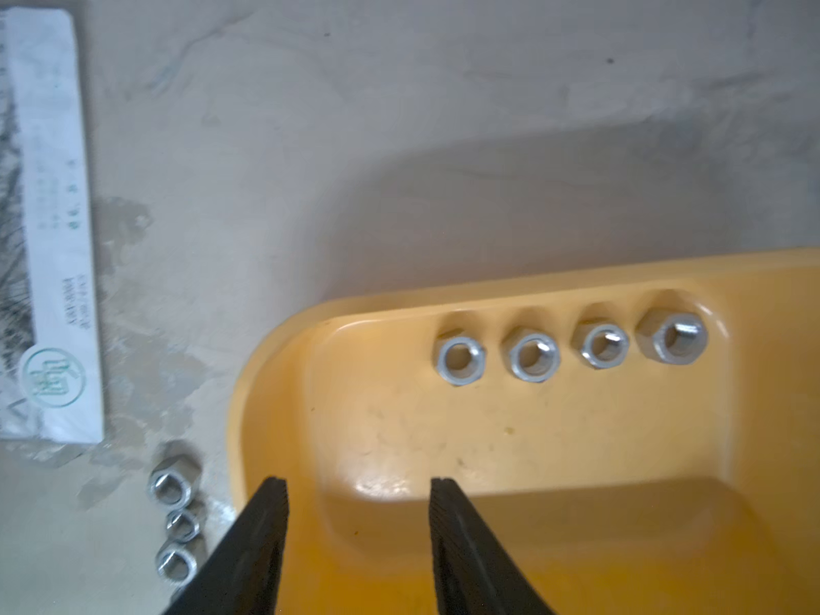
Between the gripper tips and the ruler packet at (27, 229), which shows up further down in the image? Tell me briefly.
The gripper tips are further down in the image.
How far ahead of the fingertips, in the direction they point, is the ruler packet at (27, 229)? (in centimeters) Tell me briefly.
Looks like 11.7 centimeters.
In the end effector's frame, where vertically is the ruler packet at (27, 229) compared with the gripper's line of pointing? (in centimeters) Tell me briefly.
4.0 centimeters up in the tool frame.
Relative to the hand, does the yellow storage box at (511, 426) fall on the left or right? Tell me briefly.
My answer: right.
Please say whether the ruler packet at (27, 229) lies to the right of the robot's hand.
No.
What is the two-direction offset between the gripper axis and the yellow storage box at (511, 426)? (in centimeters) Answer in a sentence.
Go 8.1 centimeters right and 4.9 centimeters down.
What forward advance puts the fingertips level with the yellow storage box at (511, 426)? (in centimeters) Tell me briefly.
Around 7.7 centimeters forward.
